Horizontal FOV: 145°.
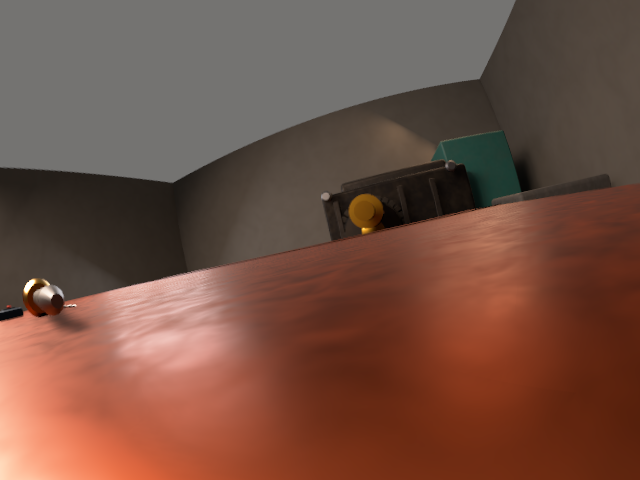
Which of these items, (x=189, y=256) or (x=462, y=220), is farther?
(x=189, y=256)

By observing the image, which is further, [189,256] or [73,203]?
[189,256]

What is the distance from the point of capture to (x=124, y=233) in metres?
3.834

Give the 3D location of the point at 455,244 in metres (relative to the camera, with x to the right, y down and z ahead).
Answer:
(0.161, 0.005, 0.272)

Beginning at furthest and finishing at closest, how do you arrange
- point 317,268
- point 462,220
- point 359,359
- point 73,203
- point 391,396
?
1. point 73,203
2. point 462,220
3. point 317,268
4. point 359,359
5. point 391,396

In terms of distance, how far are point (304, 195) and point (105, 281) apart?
153.64 inches

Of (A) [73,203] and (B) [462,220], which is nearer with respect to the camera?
(B) [462,220]

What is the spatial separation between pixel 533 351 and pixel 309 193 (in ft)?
14.104

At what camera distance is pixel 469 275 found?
13.5 cm

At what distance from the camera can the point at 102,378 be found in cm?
7.6

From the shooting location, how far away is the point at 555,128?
5.846ft

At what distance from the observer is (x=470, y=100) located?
3287 mm

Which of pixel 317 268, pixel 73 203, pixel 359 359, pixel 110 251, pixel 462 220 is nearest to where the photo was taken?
pixel 359 359

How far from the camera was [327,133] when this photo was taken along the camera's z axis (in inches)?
160.83

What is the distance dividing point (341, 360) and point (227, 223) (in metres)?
5.103

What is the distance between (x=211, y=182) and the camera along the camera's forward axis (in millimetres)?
4891

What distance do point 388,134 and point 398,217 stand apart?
78.56 inches

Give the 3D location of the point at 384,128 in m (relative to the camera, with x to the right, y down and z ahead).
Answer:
(1.057, -1.826, 3.791)

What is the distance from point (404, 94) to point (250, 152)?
3013 mm

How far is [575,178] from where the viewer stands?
1687mm

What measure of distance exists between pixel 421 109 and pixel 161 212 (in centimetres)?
554.5

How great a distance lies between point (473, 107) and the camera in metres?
3.287

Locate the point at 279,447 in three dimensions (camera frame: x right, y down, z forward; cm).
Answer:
(-0.9, 4.5, 4.1)
